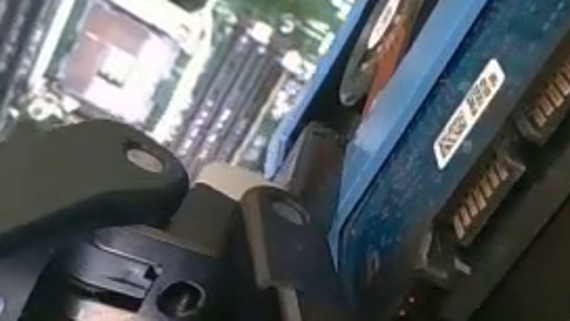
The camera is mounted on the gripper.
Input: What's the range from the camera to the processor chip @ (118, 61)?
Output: The processor chip @ (118, 61) is at a depth of 438 mm.
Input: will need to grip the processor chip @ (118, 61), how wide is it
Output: Measured across, the processor chip @ (118, 61) comes to 48 mm.
